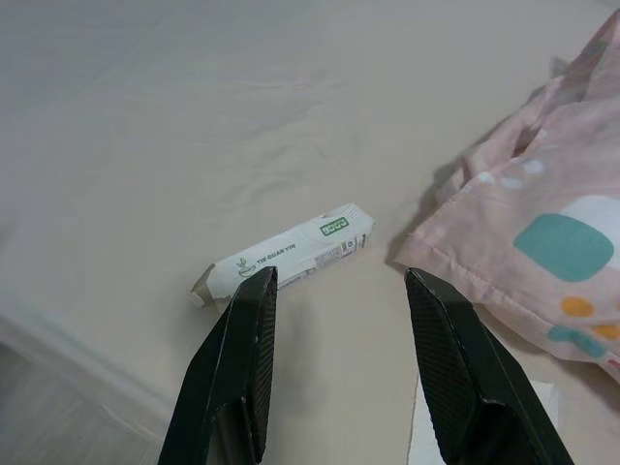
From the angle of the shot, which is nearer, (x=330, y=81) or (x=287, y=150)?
(x=287, y=150)

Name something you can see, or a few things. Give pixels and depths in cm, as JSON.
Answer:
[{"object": "pink pillow", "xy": [543, 222], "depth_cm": 28.2}, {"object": "carton", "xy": [286, 256], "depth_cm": 32.7}]

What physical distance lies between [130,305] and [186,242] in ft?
0.237

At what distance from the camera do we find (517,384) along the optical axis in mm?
71

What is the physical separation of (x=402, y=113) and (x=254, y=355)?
0.433 m

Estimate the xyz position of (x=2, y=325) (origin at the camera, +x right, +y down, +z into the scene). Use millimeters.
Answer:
(-267, 83, 340)

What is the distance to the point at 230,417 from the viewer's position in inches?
2.66

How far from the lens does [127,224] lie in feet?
1.240

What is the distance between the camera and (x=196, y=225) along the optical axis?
1.235ft

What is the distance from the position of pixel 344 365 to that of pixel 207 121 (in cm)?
30.5

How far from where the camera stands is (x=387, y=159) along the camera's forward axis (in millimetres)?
420

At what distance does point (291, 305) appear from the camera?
33.6 centimetres

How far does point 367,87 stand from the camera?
1.594 ft

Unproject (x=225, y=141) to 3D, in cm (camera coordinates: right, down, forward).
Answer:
(-9.5, -9.6, 43.3)

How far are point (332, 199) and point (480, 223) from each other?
0.473 ft

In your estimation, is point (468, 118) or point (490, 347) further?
point (468, 118)

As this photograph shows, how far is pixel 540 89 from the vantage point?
0.499 m

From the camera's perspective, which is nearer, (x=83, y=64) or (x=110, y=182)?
(x=110, y=182)
